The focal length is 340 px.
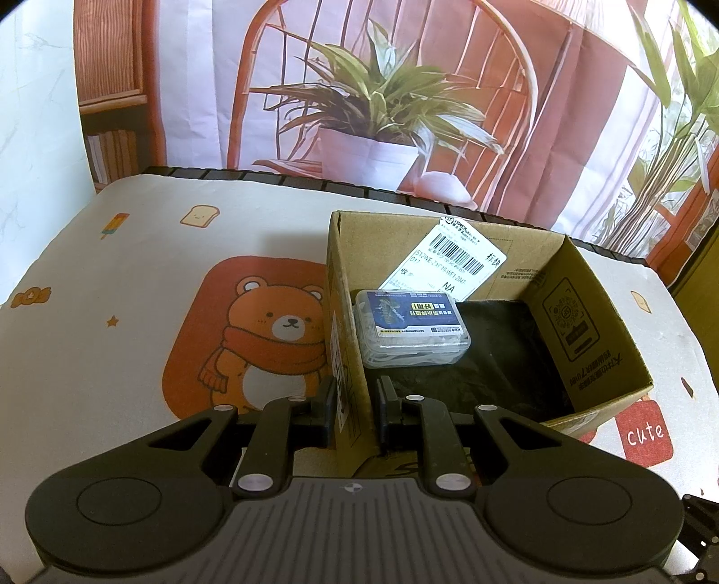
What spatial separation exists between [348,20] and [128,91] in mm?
338

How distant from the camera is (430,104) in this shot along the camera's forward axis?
0.369 meters

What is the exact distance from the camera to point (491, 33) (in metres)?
0.279

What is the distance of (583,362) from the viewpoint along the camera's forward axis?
23.1 centimetres

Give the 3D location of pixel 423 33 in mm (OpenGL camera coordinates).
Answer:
(78, 320, -296)

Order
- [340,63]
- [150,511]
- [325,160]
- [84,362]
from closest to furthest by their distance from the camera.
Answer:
[150,511] → [84,362] → [340,63] → [325,160]

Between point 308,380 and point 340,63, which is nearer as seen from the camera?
point 308,380

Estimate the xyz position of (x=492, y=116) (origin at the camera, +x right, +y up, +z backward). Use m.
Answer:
(0.178, 0.247, -0.367)

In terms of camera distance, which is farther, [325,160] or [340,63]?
[325,160]

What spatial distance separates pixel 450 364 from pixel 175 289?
0.243 m

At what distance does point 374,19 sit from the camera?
289 millimetres

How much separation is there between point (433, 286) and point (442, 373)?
7.4 centimetres

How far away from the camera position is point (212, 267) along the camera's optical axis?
0.299 metres

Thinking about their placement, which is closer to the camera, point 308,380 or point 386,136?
point 308,380

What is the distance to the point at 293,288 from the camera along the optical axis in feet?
0.970

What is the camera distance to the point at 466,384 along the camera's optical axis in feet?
0.777

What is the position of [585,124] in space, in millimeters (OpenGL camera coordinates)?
(320, 250, -339)

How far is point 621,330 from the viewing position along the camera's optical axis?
193 millimetres

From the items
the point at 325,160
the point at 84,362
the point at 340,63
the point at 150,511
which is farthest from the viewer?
the point at 325,160

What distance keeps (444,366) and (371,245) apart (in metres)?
0.105

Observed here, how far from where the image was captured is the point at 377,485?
0.192ft

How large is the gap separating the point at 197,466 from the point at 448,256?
0.763ft

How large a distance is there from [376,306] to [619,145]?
0.461 metres
